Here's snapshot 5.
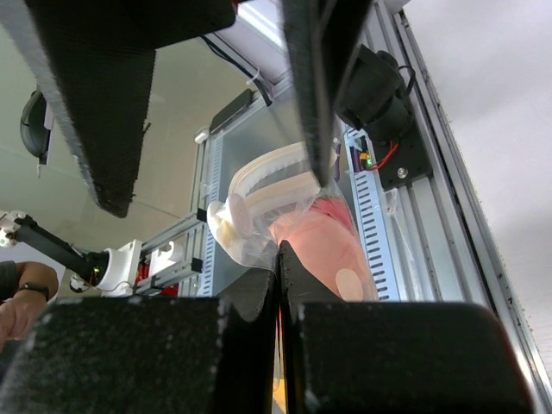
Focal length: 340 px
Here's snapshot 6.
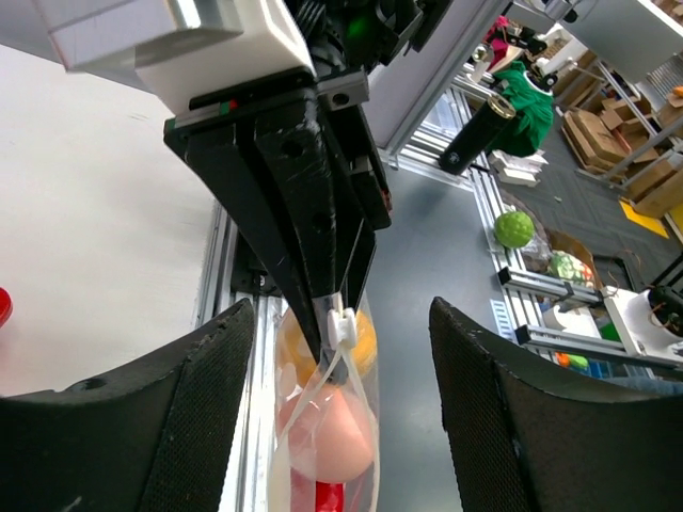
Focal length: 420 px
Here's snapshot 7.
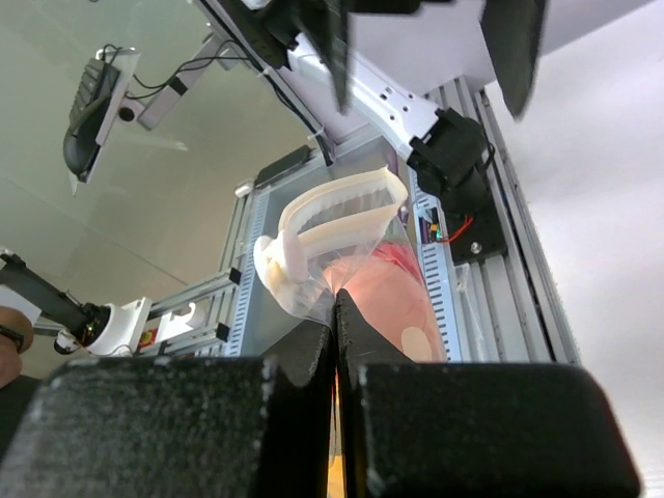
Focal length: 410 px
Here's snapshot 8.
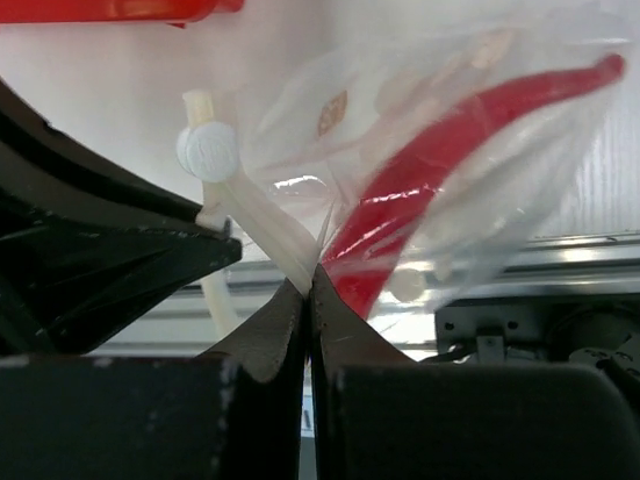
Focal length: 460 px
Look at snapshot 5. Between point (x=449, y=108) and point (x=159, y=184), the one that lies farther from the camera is point (x=159, y=184).
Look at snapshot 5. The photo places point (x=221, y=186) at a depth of thirty-one inches.
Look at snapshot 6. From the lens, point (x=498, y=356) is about four inches away.
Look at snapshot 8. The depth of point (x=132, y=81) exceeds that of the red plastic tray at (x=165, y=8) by four inches.
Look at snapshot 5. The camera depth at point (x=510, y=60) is sixteen inches.
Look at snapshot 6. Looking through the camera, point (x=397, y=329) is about twenty-four inches away.
